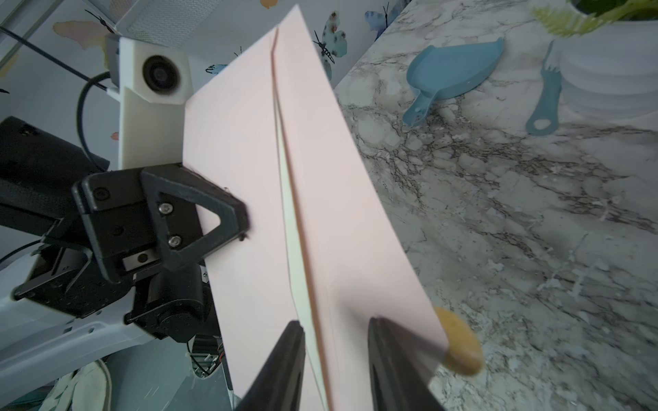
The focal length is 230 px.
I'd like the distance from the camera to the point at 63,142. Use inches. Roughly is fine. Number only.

6

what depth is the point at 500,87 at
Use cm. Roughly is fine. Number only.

34

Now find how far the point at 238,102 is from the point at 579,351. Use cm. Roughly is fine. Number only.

32

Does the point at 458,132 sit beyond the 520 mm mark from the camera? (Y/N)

N

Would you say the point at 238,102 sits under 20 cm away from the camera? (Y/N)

Y

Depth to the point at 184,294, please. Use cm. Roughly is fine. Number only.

28

